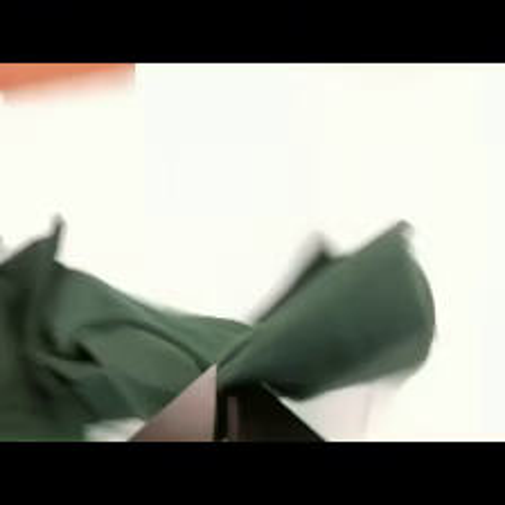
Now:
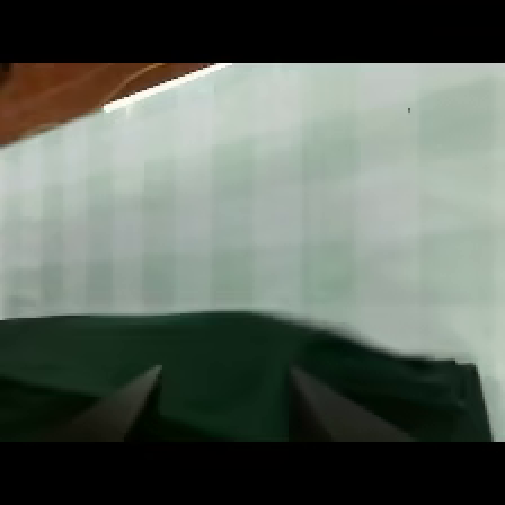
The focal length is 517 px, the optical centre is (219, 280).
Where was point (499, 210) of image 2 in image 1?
out of view
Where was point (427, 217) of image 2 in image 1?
out of view
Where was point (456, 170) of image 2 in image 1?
out of view
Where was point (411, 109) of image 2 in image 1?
out of view
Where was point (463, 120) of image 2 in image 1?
out of view
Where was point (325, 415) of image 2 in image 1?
on the gripper
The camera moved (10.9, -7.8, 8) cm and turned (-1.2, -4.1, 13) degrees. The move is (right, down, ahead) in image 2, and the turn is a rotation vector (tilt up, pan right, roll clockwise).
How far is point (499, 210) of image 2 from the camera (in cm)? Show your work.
Match in image 1: out of view, so can't triangulate
Estimated depth ≈ 27.2 cm
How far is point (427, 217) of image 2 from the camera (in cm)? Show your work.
Match in image 1: out of view, so can't triangulate
Estimated depth ≈ 29.5 cm
